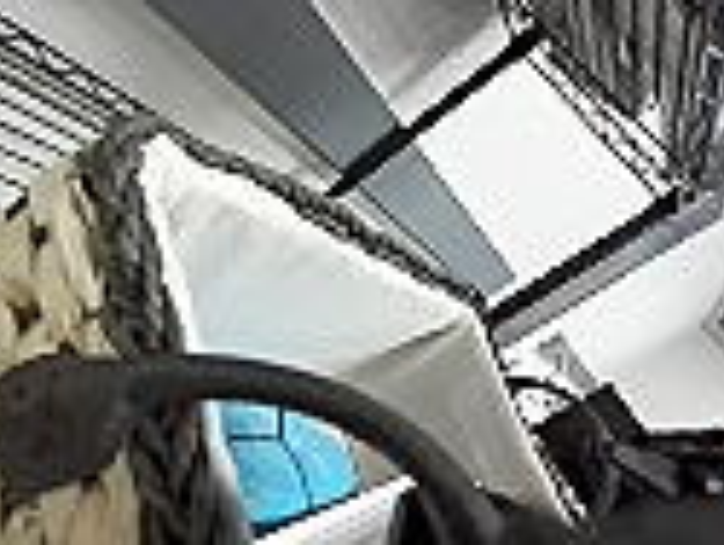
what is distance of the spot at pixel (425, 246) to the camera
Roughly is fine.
46 inches
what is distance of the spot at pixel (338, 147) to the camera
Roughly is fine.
32 inches
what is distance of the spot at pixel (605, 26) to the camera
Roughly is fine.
21 inches
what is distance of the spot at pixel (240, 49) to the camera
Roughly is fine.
24 inches
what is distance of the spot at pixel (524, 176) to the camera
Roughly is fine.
45 inches
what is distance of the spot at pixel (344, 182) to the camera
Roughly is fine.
34 inches
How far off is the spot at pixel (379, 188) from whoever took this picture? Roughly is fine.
37 inches
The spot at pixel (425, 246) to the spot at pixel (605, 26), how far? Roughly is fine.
27 inches
